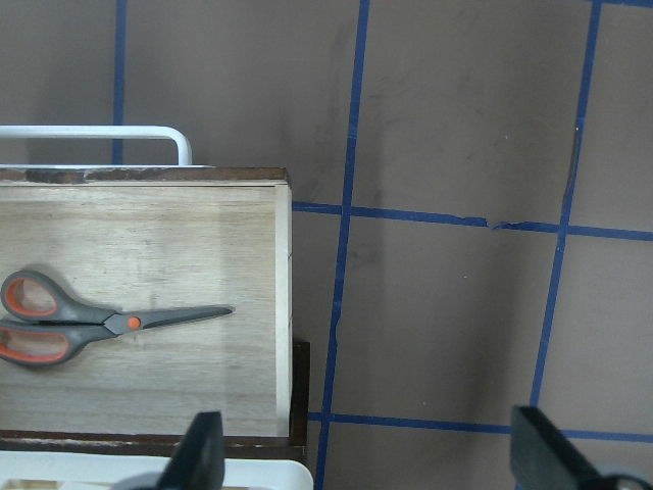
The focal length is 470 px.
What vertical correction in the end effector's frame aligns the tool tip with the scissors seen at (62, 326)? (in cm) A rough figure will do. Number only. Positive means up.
-3
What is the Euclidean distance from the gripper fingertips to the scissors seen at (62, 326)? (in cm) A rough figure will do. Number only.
33
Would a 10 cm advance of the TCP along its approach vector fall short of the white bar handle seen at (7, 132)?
Yes.
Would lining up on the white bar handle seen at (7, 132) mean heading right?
No.
